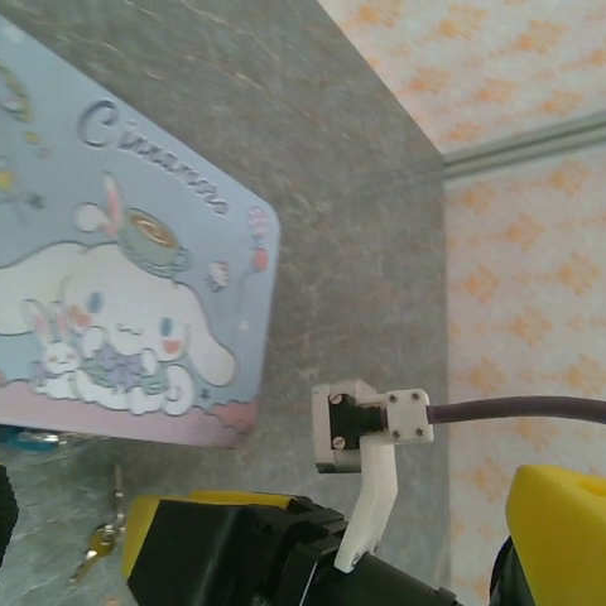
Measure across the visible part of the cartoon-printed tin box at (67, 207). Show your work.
Physical span ≈ 12.8 cm
Edge pixels: (41, 427), (83, 76)
Span in pixels = √((83 - 41)² + (427 - 76)²) = 354 px
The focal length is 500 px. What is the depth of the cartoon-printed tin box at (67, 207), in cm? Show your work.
Depth = focal length · physical span / span in pixels = 500 · 12.8 / 354 = 18.1 cm
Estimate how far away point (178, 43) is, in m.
0.335
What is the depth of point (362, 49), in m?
0.575
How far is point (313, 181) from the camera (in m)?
0.457
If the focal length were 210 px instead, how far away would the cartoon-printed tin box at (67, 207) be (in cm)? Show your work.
Depth = focal length · physical span / span in pixels = 210 · 12.8 / 354 = 7.6 cm
